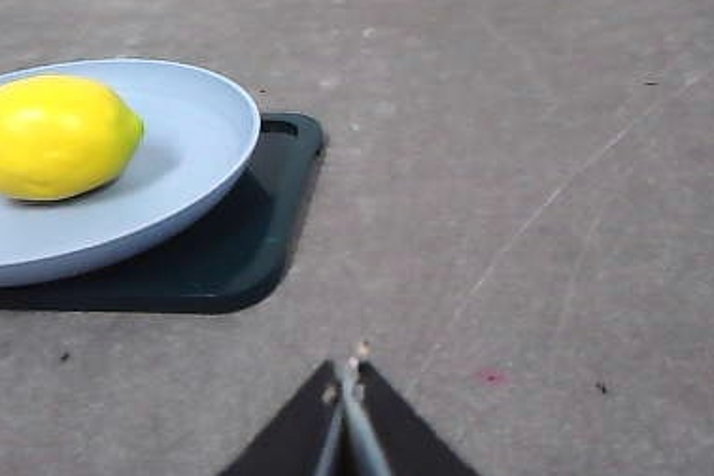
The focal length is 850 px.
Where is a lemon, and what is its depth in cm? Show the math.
Pixel: (48, 136)
Edges: (51, 74), (51, 199)
Span in the image = 199 − 74 = 125 px
Physical span ≈ 5.7 cm
Distance = focal length × physical span / span in the image = 850 × 5.7 / 125 = 38.8 cm
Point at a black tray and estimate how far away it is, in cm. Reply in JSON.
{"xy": [220, 267], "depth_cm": 35.9}
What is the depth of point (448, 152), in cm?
44.3
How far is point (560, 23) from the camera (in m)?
0.581
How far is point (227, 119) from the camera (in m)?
0.436
